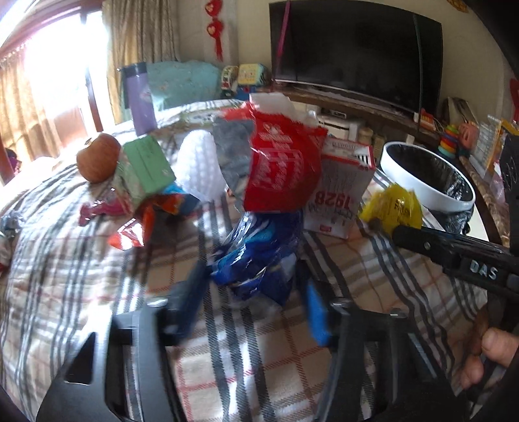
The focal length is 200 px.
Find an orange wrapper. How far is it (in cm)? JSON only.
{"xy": [136, 230], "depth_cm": 15.3}
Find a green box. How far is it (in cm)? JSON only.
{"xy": [146, 166], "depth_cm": 14.1}
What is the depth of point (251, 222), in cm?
11.7
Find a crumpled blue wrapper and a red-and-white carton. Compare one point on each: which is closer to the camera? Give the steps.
Crumpled blue wrapper: at (259, 250), depth ≈ 10.4 cm
Red-and-white carton: at (341, 188), depth ≈ 13.5 cm
Depths: 10.4 < 13.5
Answer: crumpled blue wrapper
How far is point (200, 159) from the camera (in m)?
0.164
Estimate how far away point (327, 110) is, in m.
1.148
